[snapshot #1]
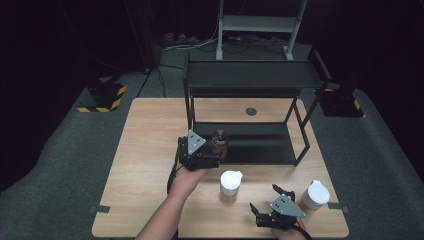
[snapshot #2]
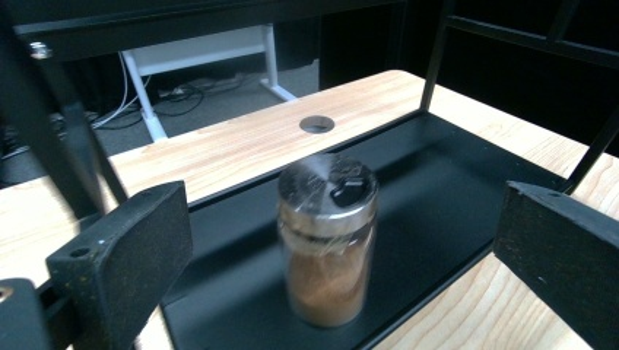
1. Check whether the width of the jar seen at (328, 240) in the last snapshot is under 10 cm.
yes
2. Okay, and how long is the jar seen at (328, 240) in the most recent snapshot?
11.2 cm
